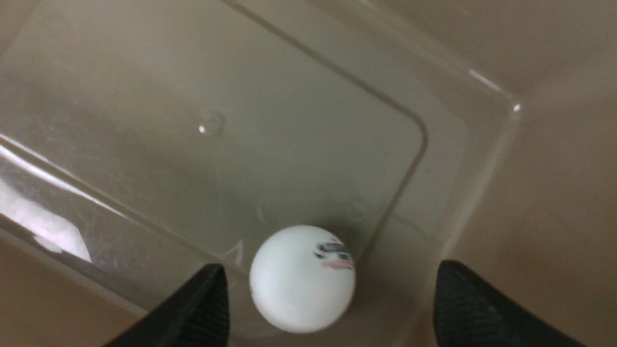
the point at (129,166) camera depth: 7 inches
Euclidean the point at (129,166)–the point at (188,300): 4 inches
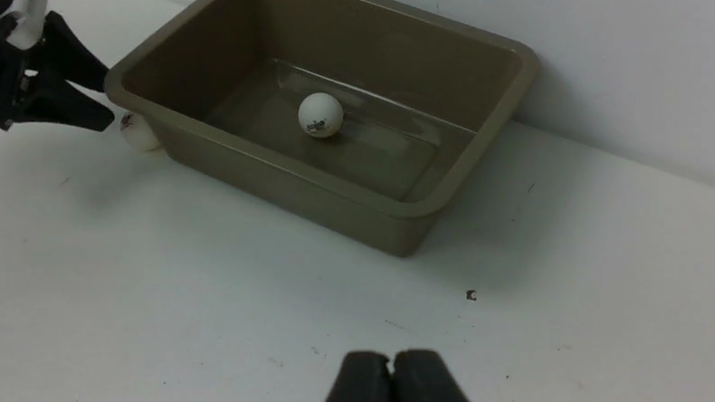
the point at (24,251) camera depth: 26 inches
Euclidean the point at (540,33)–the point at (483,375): 12 inches
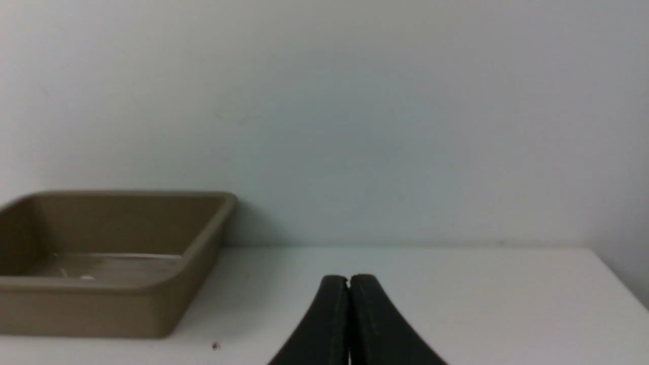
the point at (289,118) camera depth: 23 inches
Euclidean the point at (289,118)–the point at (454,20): 9 inches
